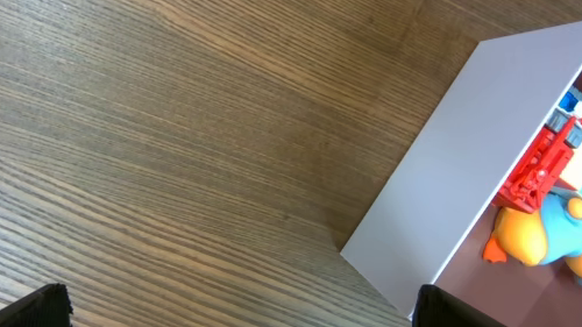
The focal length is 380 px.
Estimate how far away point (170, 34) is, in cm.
24.5
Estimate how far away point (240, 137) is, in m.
0.263
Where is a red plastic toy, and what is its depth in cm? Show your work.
Pixel: (529, 184)
Edge pixels: (514, 207), (570, 117)
Size in the image = √((570 - 514)² + (207 - 117)²) = 106 px
Physical size ≈ 5.9 cm
Depth = focal length × physical size / size in the image = 380 × 5.9 / 106 = 21.2 cm
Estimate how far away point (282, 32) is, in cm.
25.5
